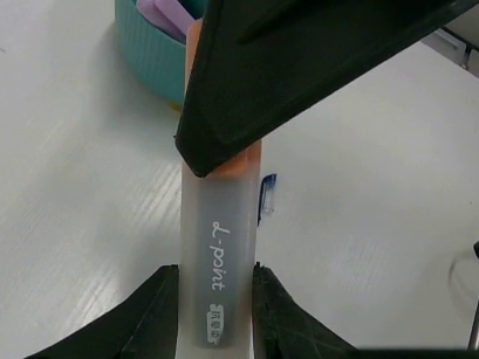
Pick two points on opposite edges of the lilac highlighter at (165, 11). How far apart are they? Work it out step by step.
Real size ≈ 2.2 cm
Edge pixels: (153, 24), (177, 0)
Apparent size = sqrt((177 - 153)^2 + (24 - 0)^2) = 34 px
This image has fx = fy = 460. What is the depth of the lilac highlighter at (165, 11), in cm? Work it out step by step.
Distance = focal length * real size / apparent size = 460 * 2.2 / 34 = 29.8 cm
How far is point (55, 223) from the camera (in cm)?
34.8
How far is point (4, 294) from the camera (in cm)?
32.4
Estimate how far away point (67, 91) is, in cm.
38.3
